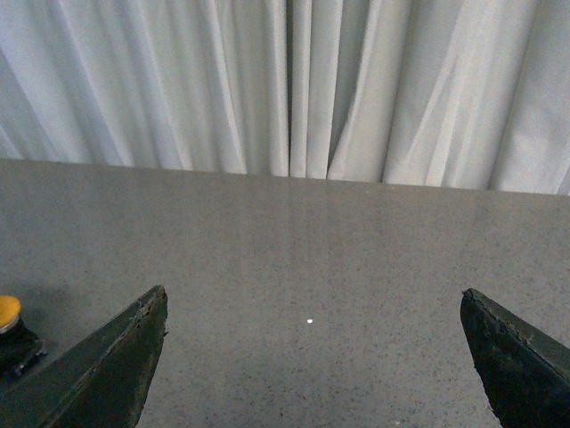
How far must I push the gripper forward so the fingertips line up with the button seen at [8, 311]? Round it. 16 cm along the approach axis.
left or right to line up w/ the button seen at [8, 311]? Left, no doubt.
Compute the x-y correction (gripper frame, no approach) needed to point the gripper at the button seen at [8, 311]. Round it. Shift 27 cm to the left and 17 cm down.
